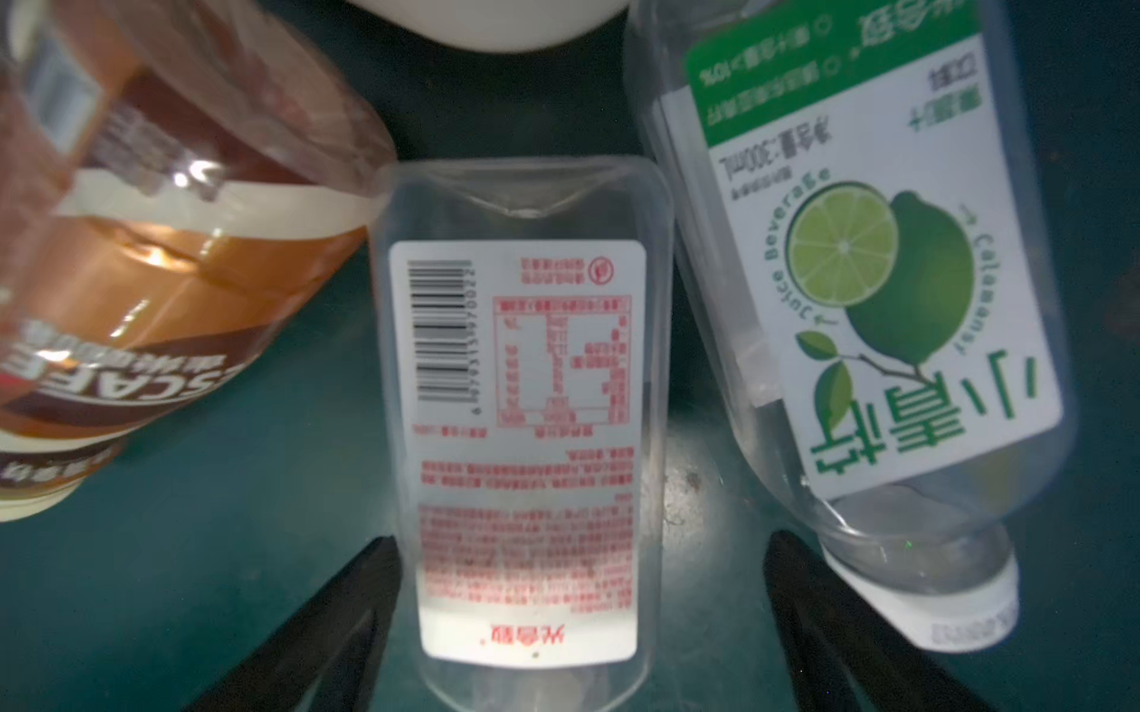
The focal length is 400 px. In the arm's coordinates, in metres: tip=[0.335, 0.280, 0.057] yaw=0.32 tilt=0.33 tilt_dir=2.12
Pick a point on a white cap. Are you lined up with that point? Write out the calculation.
White cap: pixel (968, 621)
Going straight down, the gripper lands at: (568, 556)
Offset right in the picture ~ 0.093 m
Offset up in the picture ~ -0.014 m
Picture right, in the arm's axes = (cos(yaw), sin(yaw)) = (cos(0.32), sin(0.32)) = (0.949, 0.315)
Picture up, in the arm's axes = (-sin(yaw), cos(yaw)) = (-0.315, 0.949)
Move = offset right * picture right + offset up * picture up = 0.093 * (0.949, 0.315) + (-0.014) * (-0.315, 0.949) = (0.093, 0.016) m
Goal = tip + move = (0.335, 0.280) + (0.093, 0.016) = (0.428, 0.296) m
Distance to move = sqrt(0.093**2 + 0.016**2) = 0.094 m
Lined up (within 0.02 m)? 0.094 >= 0.02, so no
